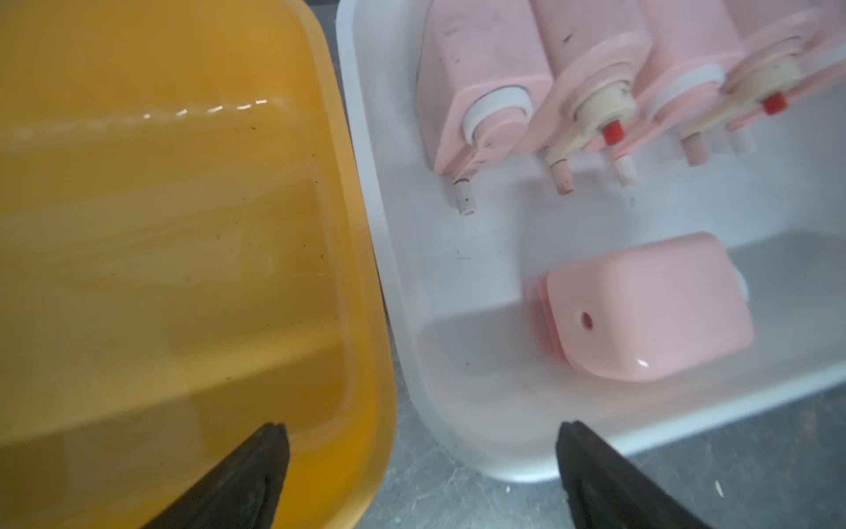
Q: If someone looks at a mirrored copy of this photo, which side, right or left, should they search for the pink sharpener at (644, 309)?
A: left
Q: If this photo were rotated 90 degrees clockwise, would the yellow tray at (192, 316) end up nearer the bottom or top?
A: top
